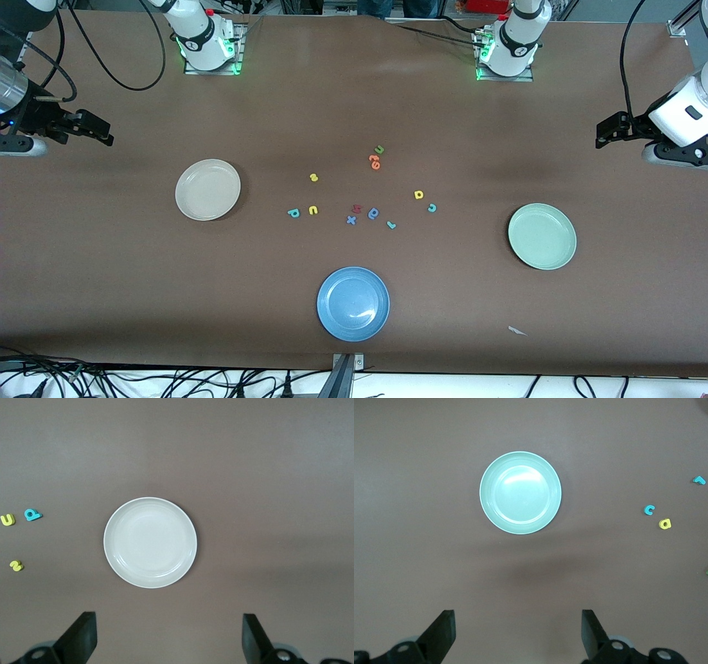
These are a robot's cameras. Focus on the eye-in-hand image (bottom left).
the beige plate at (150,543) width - 0.200 m
